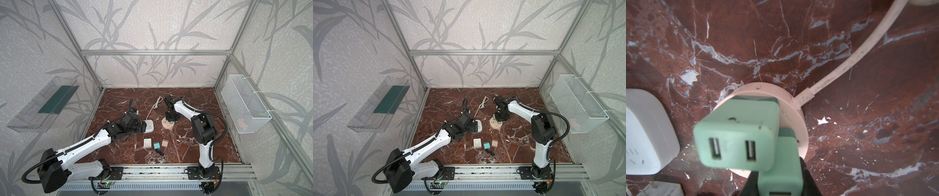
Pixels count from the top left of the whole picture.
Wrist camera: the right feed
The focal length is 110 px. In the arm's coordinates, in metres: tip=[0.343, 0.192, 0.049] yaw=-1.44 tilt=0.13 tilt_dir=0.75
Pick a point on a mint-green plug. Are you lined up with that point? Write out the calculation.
Mint-green plug: at (787, 153)
Where the gripper would land: (779, 128)
Error right in the image ≈ 0.007 m
Error up in the image ≈ 0.021 m, ignoring height (the point only appears below the landing spot because of the viewpoint)
Image right, in the arm's axes = (cos(yaw), sin(yaw)) = (cos(-1.44), sin(-1.44)) = (0.130, -0.991)
Image up, in the arm's axes = (-sin(yaw), cos(yaw)) = (0.991, 0.130)
Move = error right × image right + error up × image up = 0.007 × (0.130, -0.991) + 0.021 × (0.991, 0.130) = (0.022, -0.004) m
Goal = tip + move = (0.343, 0.192) + (0.022, -0.004) = (0.365, 0.188) m
Distance to move = √(0.022² + (-0.004)²) = 0.022 m
Lined up (within 0.02 m)? 0.022 ≥ 0.02, so no
